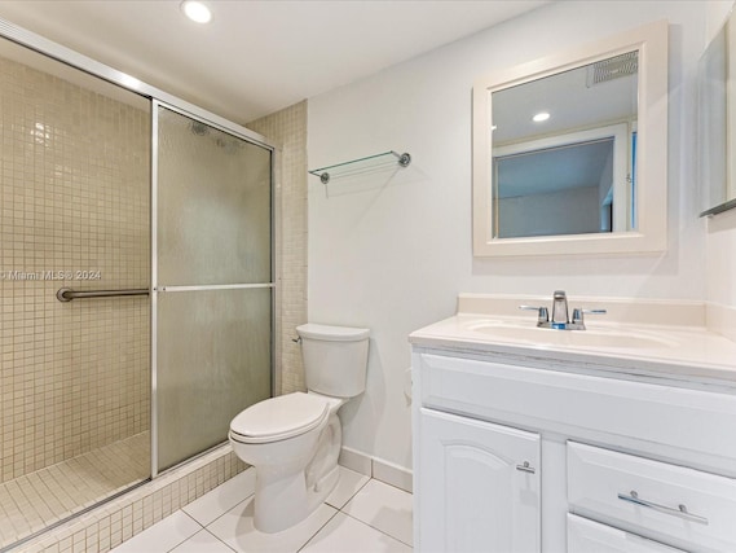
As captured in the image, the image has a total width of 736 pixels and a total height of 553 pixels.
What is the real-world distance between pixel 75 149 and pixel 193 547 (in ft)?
6.86

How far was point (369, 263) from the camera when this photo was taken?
5.78ft

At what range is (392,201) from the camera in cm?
169

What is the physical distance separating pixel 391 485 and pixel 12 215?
2321 mm

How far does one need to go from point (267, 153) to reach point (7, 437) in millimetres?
2009

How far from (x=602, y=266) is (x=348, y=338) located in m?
1.09

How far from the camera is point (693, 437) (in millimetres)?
729

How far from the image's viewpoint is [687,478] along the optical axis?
2.40 ft

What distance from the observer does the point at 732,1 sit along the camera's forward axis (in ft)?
3.23

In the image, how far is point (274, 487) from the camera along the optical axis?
1.38m

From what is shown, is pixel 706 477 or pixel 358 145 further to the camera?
pixel 358 145

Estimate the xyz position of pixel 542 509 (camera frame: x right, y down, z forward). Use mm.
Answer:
(442, 594, 877)

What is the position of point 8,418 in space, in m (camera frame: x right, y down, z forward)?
(-1.78, 0.70, 1.54)

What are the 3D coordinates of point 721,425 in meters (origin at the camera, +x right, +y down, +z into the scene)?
(0.70, 0.30, 0.71)

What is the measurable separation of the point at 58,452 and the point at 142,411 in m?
0.42

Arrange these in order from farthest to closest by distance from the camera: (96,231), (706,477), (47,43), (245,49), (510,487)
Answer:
(96,231)
(245,49)
(47,43)
(510,487)
(706,477)

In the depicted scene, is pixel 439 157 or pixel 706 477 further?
pixel 439 157

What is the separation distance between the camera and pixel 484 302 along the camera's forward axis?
1.45m

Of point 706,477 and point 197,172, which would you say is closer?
point 706,477

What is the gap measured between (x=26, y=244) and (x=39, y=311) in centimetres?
35

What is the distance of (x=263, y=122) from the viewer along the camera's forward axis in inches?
87.3

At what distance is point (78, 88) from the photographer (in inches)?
69.0

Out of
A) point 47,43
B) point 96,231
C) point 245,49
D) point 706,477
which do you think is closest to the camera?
point 706,477
